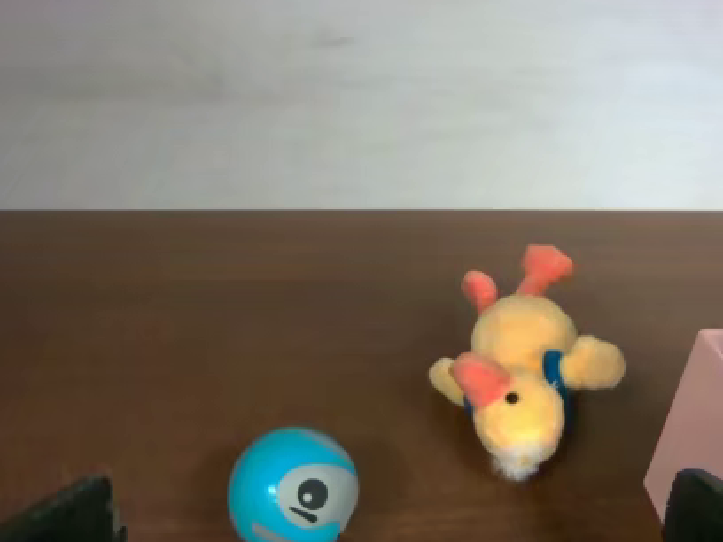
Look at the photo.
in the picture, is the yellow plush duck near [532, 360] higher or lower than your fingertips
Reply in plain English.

In the picture, the yellow plush duck near [532, 360] appears higher than the fingertips.

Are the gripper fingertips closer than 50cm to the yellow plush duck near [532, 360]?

yes

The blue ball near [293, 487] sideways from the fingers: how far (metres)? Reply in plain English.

With respect to the gripper tips, the lateral displacement of the blue ball near [293, 487] is 0.044m to the left.

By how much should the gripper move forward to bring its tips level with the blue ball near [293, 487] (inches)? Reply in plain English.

The along-axis distance from the fingertips to the blue ball near [293, 487] works out to 4.3in.

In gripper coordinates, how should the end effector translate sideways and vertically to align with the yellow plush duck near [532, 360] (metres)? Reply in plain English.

The in-plane displacement from the gripper axis to the yellow plush duck near [532, 360] amounts to 0.076m to the right and 0.102m down.

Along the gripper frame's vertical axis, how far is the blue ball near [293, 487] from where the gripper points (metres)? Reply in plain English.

For the arm to point straight at the blue ball near [293, 487], its up/down shift in the gripper's own frame is 0.104m down.

